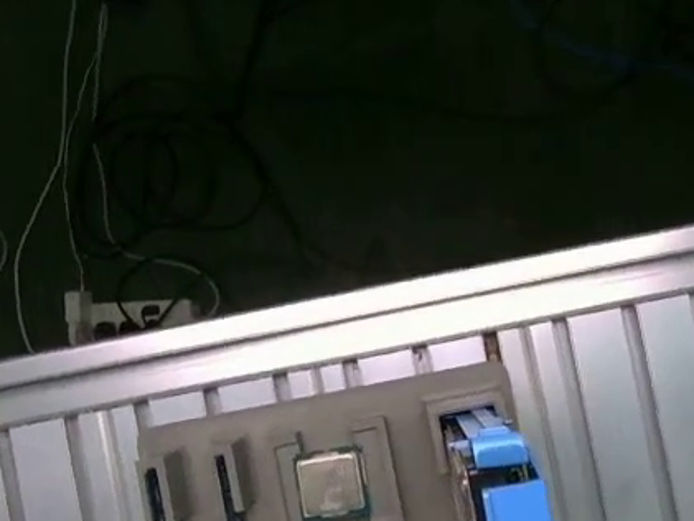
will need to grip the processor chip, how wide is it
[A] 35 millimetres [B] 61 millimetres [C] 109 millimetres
A
